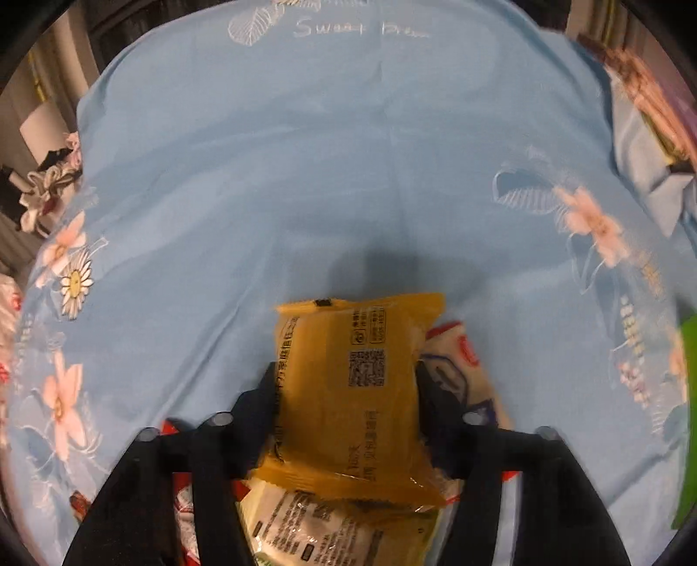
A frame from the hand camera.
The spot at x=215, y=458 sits 58mm from the camera.
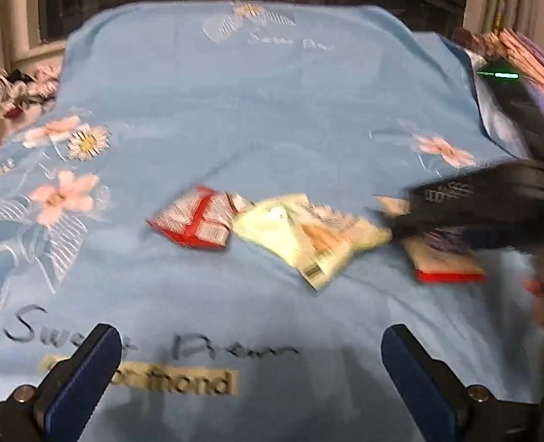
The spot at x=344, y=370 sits 146mm from the camera.
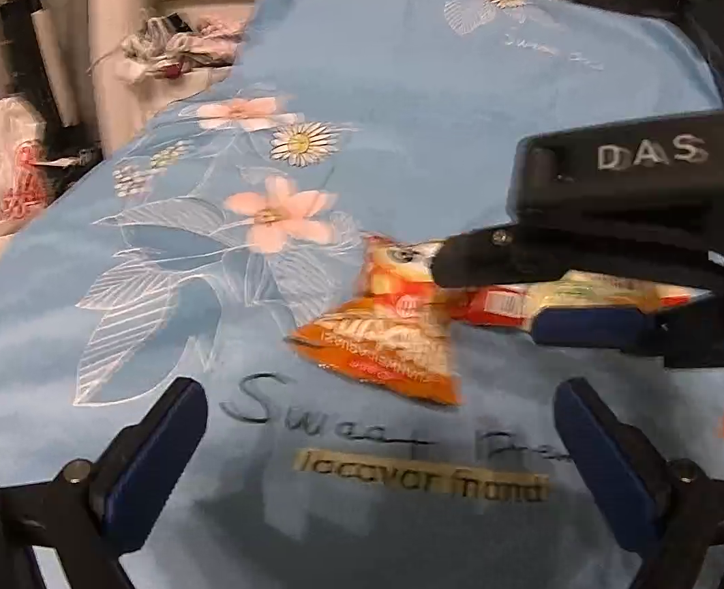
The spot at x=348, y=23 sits 507mm from the camera.
